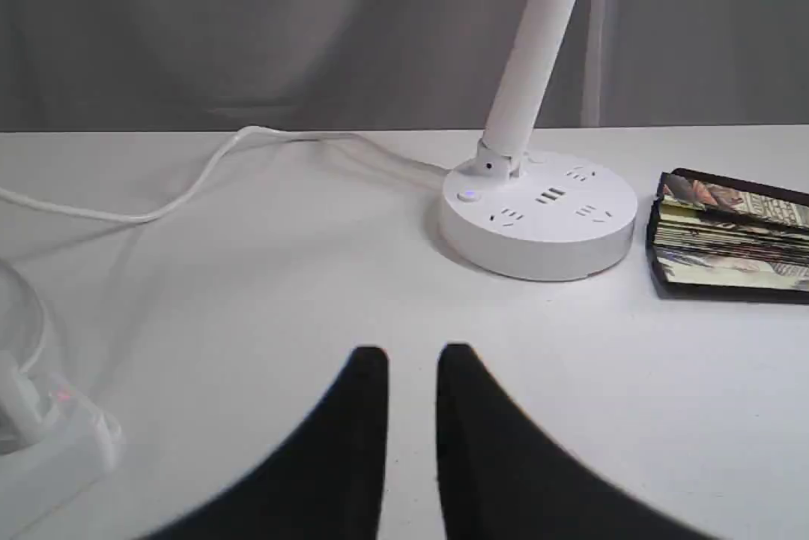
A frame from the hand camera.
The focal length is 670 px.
Input: What's the straight-line gap from fingertip to the lamp at (538, 213)? I need it in m. Tell me briefly.
Output: approx 0.362 metres
